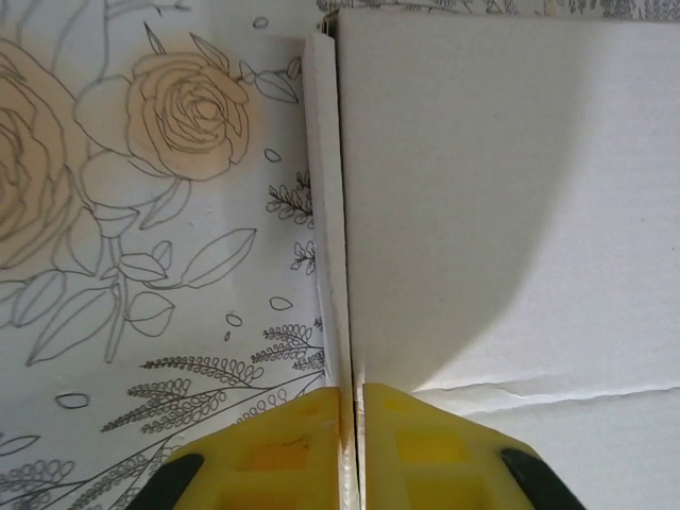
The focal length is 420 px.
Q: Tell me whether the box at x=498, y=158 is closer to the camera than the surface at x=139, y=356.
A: no
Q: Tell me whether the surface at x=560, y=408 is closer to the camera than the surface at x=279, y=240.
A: no
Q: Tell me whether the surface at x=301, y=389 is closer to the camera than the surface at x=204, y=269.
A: no
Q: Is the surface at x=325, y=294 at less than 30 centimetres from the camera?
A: yes
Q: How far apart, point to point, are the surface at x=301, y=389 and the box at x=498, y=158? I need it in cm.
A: 8.4
